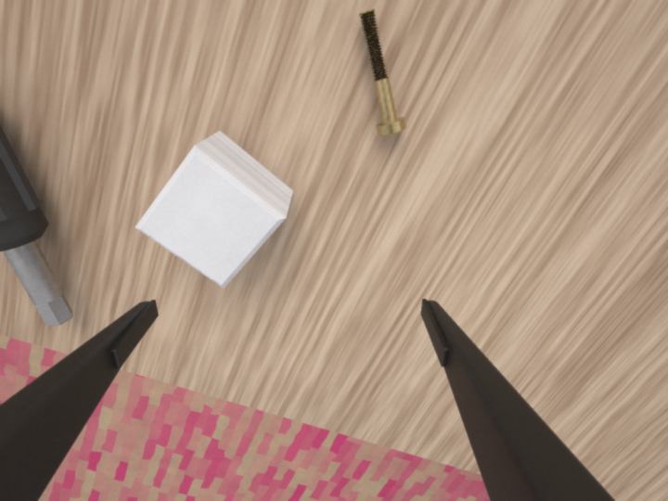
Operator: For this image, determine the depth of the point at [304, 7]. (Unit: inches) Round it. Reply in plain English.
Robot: The depth is 5 in.
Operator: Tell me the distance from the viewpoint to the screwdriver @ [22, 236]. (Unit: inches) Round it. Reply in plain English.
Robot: It's roughly 5 in from the lens.
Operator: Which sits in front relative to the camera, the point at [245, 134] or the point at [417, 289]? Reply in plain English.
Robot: The point at [245, 134] is the nearer one.
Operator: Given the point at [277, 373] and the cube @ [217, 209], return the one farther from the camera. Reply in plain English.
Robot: Looks like the point at [277, 373].
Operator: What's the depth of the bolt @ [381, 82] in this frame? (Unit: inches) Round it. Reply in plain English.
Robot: Maybe 5 in.
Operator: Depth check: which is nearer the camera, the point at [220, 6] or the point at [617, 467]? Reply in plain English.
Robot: The closer one is the point at [220, 6].
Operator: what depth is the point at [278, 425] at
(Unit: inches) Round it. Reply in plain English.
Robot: The point at [278, 425] sits about 56 in away.
